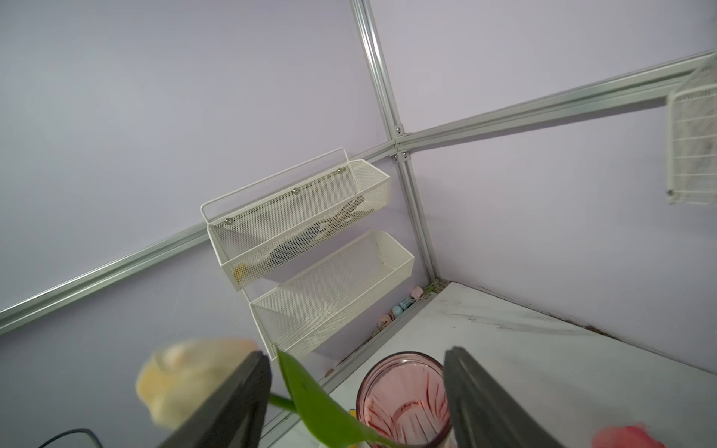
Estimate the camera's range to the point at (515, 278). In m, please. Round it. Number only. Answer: 0.55
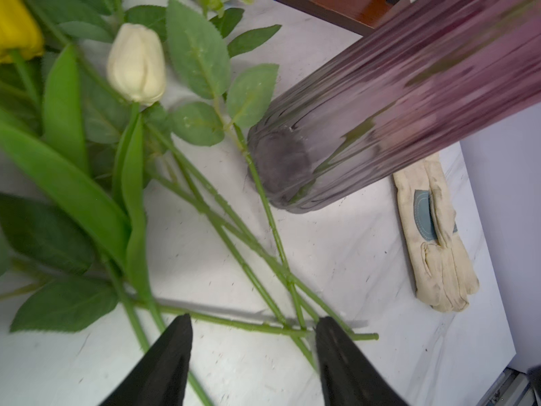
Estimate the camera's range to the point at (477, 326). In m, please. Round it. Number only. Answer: 0.39
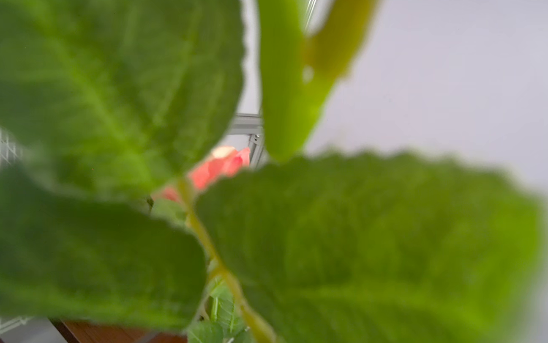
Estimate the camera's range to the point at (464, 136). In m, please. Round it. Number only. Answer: 0.44
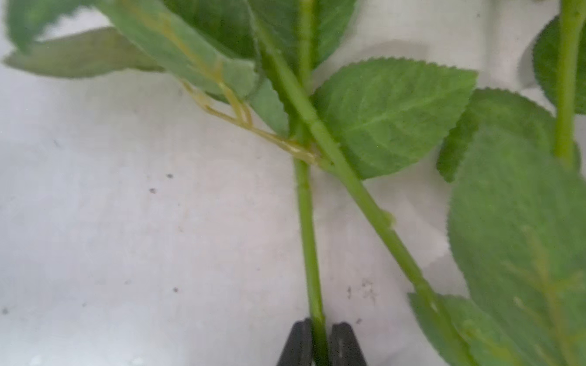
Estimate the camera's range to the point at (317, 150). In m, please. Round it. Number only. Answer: 0.09
